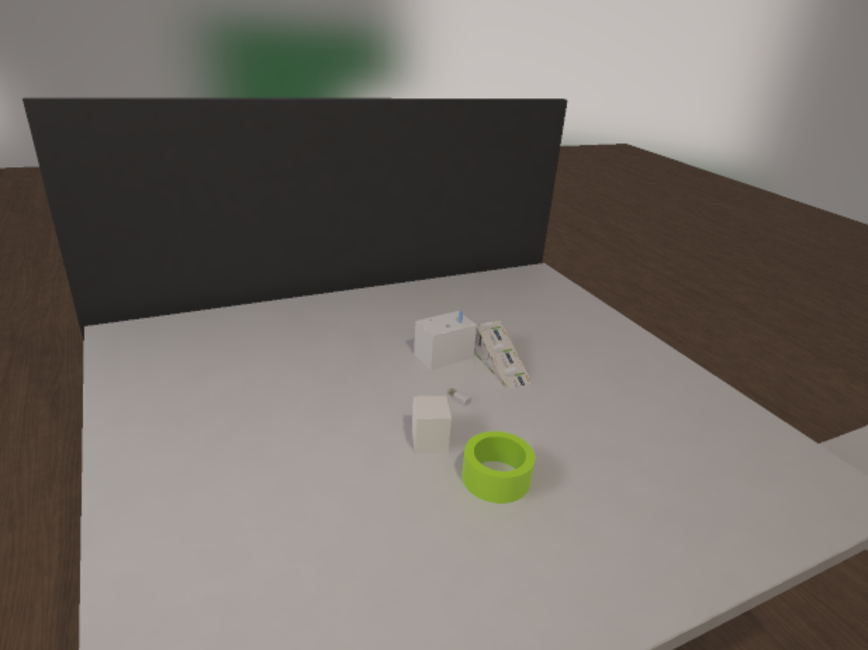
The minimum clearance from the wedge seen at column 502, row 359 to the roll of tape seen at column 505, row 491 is 189 mm.
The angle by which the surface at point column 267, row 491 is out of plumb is 90°.
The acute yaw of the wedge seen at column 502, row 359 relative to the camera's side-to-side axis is 66°.
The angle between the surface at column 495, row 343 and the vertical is 65°.
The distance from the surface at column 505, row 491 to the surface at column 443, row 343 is 363 mm.
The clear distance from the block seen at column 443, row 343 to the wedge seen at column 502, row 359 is 9 mm.
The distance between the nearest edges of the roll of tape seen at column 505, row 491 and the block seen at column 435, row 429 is 38 mm.
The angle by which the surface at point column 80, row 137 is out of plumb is 0°.
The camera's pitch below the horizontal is 28°.
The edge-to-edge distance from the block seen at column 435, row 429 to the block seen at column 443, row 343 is 176 mm.
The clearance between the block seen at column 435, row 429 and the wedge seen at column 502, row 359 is 171 mm.
